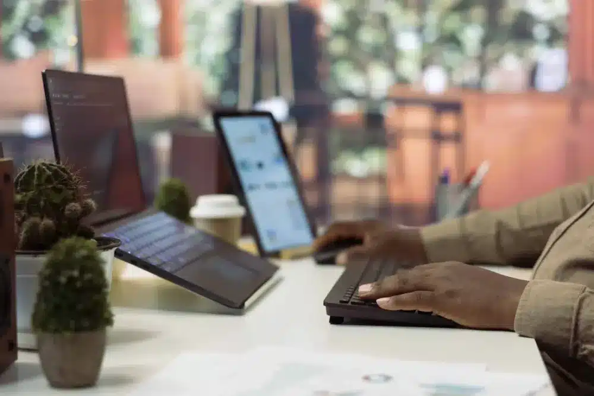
The white planter pot at 32,286 and the black keyboard at 369,309 are 0.4 m apart.
Weighing the black keyboard at 369,309 against the terracotta pot at 72,358 for camera distance, the nearer is the terracotta pot.
